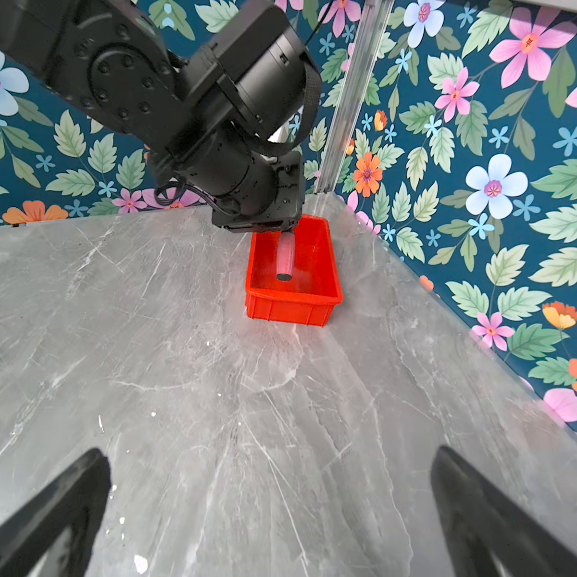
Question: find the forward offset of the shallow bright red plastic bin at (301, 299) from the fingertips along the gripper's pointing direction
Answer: 316 millimeters

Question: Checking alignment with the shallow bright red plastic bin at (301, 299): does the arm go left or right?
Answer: right

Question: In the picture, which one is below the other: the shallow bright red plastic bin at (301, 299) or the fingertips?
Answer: the fingertips

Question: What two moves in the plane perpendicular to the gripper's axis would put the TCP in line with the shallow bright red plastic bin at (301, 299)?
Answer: 57 millimeters right, 121 millimeters down

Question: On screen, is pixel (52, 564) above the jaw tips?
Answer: no

